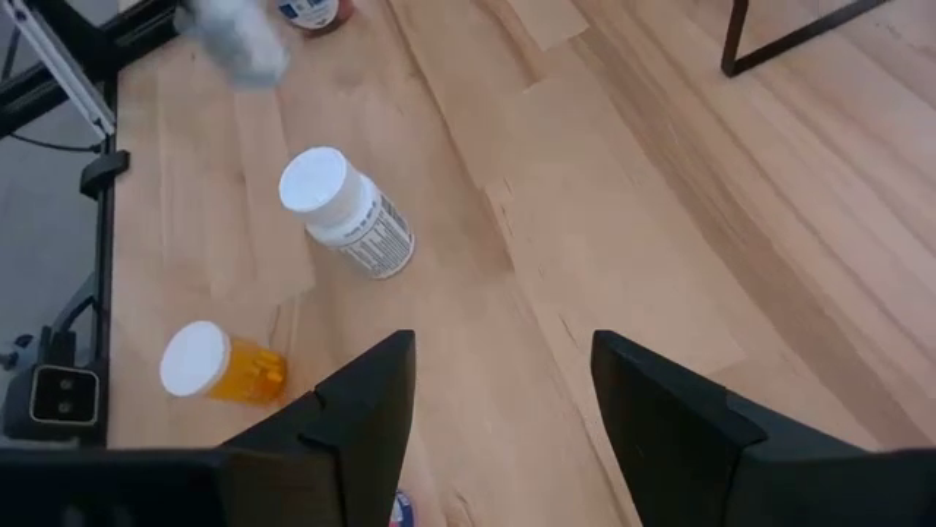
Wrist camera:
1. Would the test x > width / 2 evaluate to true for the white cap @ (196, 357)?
No
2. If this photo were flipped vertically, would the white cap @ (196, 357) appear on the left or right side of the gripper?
Left
